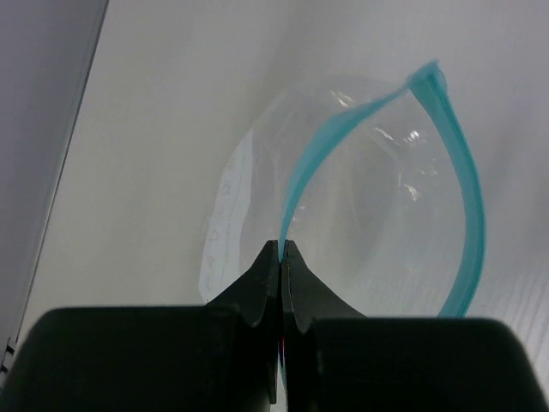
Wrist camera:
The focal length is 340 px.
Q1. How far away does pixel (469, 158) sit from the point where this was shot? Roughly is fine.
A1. 239 mm

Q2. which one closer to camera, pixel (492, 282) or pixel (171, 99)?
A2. Pixel (492, 282)

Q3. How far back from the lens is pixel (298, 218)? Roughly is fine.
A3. 288 mm

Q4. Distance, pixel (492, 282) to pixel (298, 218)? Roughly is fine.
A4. 150 mm

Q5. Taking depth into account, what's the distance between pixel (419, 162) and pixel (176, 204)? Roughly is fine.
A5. 228 mm

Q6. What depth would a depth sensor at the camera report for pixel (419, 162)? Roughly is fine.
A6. 254 mm

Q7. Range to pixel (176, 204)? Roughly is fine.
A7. 336 mm

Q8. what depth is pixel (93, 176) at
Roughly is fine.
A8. 382 mm

